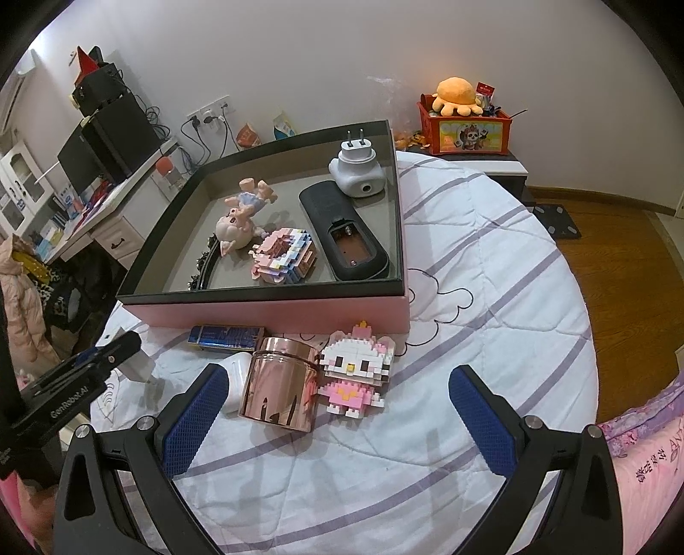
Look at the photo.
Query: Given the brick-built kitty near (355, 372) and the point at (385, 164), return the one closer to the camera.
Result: From the camera's viewpoint, the closer of the brick-built kitty near (355, 372) and the point at (385, 164) is the brick-built kitty near (355, 372).
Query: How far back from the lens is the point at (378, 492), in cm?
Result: Along the camera's viewing axis, the point at (378, 492) is 12.2 cm out.
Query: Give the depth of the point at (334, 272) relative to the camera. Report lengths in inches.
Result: The range from the camera to the point at (334, 272) is 8.4 in.
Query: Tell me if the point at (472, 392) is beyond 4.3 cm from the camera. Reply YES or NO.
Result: YES
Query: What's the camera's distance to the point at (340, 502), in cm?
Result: The point at (340, 502) sits 12.2 cm from the camera.
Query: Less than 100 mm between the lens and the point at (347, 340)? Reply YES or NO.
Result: NO
